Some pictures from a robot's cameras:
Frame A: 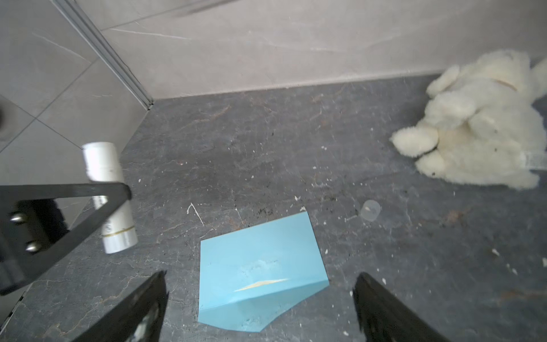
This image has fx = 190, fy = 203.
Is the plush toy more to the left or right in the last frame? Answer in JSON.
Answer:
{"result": "right"}
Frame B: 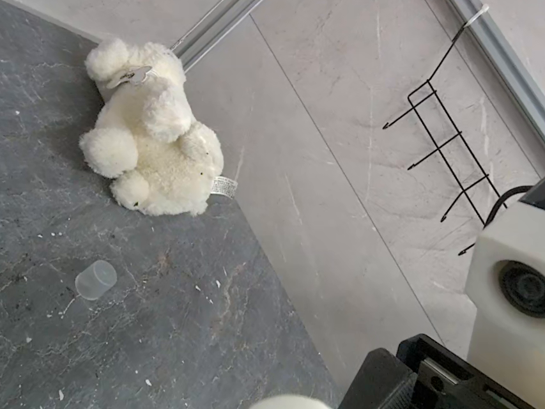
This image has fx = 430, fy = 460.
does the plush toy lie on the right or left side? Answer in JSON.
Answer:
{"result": "left"}
